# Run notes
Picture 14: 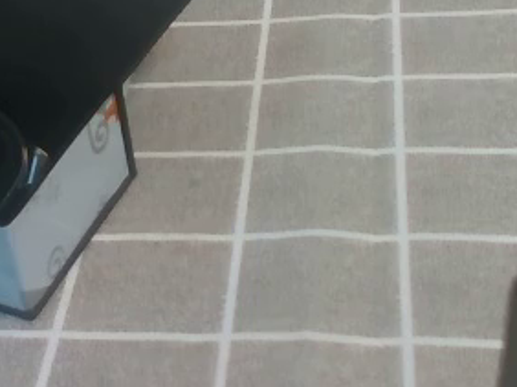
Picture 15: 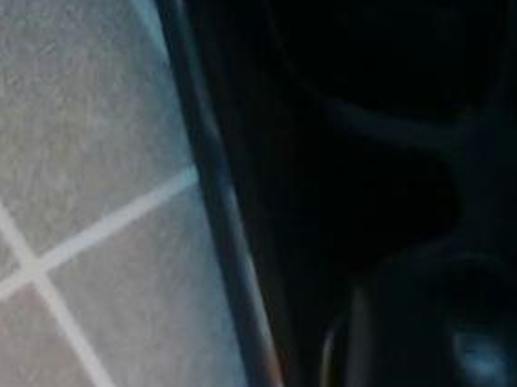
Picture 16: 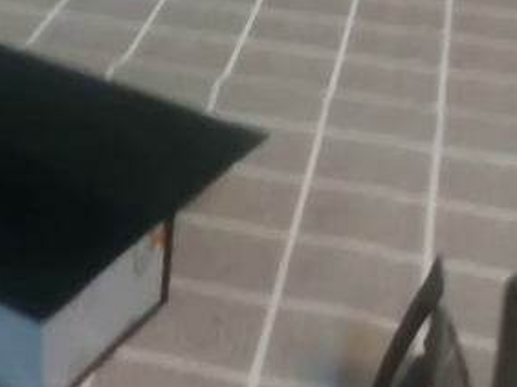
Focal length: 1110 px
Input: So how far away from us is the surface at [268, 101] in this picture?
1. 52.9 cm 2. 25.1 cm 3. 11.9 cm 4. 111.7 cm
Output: 1.
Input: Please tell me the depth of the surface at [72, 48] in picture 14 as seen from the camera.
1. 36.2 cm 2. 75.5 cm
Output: 1.
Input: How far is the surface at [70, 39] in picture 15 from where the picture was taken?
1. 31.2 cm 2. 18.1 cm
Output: 2.
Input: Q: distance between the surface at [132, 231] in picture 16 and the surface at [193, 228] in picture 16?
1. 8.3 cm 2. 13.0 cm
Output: 1.
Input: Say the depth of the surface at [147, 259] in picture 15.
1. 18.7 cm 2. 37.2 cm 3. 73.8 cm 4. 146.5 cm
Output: 1.
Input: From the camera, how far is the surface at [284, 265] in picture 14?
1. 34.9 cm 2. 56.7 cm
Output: 1.
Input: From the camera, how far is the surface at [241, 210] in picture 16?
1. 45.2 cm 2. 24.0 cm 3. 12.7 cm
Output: 1.
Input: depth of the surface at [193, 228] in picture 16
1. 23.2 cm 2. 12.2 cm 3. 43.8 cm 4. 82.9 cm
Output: 3.
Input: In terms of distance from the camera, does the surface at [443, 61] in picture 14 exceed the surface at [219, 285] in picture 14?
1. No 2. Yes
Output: 2.
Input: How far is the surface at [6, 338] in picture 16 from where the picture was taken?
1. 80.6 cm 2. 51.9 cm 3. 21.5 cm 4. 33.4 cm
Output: 4.
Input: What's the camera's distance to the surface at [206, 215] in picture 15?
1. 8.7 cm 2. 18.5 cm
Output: 2.
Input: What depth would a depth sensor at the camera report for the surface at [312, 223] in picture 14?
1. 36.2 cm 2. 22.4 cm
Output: 1.
